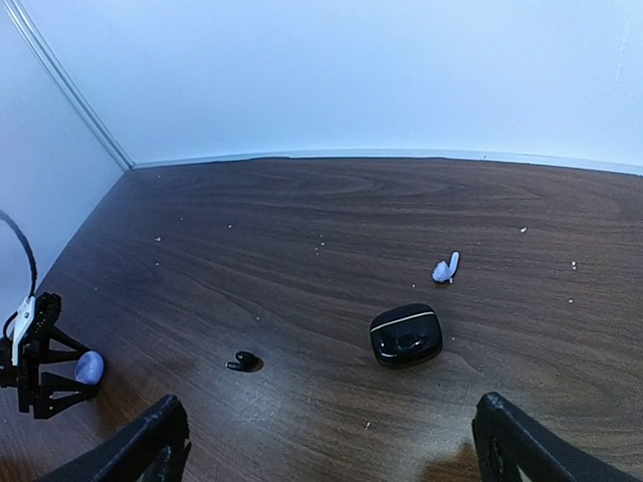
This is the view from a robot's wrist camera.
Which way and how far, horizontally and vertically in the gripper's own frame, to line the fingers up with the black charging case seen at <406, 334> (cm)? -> 5.6 cm to the right and 7.2 cm down
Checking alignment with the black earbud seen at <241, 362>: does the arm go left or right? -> Left
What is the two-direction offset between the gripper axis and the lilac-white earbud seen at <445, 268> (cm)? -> 9.7 cm to the right and 4.5 cm down
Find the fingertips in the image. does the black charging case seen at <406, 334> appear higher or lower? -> Higher
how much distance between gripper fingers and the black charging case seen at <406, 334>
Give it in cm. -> 15.6 cm
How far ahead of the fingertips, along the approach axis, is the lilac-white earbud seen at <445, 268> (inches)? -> 7.0 in
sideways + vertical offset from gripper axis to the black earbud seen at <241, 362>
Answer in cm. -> 7.7 cm to the left and 12.5 cm down
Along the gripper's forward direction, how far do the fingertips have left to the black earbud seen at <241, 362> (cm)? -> 15.2 cm
